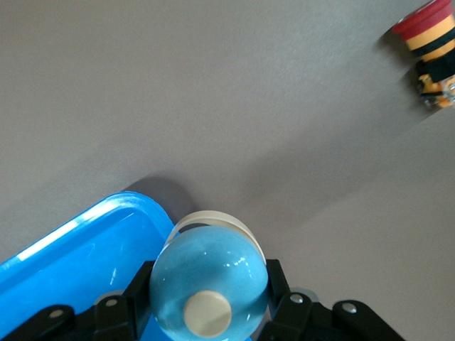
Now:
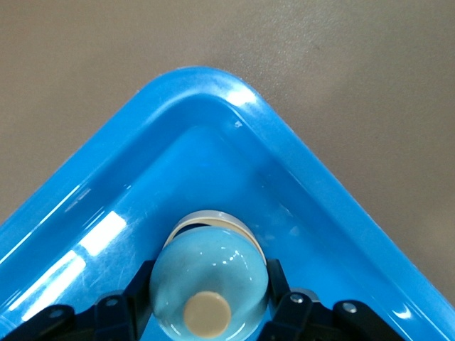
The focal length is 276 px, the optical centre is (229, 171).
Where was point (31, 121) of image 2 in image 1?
[43, 186]
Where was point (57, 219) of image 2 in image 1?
[46, 254]
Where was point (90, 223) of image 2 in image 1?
[67, 252]
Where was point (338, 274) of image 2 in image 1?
hidden
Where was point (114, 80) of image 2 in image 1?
[94, 172]
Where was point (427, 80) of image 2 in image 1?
[289, 211]
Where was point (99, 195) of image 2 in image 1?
[72, 242]
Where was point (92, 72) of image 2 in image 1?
[83, 165]
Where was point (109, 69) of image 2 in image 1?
[92, 166]
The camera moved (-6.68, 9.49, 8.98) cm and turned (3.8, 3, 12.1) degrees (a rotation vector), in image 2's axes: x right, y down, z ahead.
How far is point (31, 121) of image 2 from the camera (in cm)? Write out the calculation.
Same point in image 1: (43, 186)
Lens distortion: small
Without the rotation = (43, 186) rotated by (-3.8, -3, -12.1) degrees = (29, 247)
Disparity in y = 247 - 121 = 126 px
Pixels from centre = 247 - 171 = 76 px
Depth = (focal length · move down - pixels from centre · move ahead) / disparity = (276 · 9.49 - 76 · 8.98) / 126 = (2619.24 - 682.48) / 126 = 1936.76 / 126 = 15.4 cm
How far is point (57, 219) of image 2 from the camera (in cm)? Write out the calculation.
Same point in image 1: (46, 254)
Lens distortion: small
Without the rotation = (46, 254) rotated by (-3.8, -3, -12.1) degrees = (44, 319)
Disparity in y = 319 - 219 = 100 px
Pixels from centre = 319 - 171 = 148 px
Depth = (focal length · move down - pixels from centre · move ahead) / disparity = (276 · 9.49 - 148 · 8.98) / 100 = (2619.24 - 1329.04) / 100 = 1290.2 / 100 = 12.9 cm
